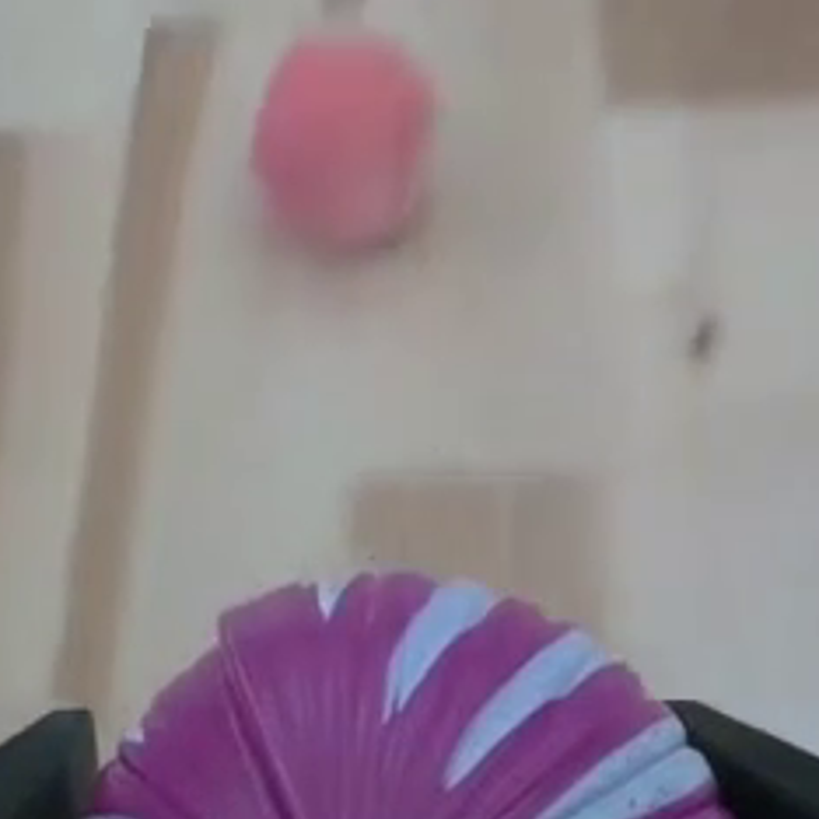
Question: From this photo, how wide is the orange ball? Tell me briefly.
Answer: To grasp the orange ball, the gripper must open about 1.1 inches.

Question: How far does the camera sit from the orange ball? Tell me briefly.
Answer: The orange ball lies at roughly 7.0 inches from the camera.

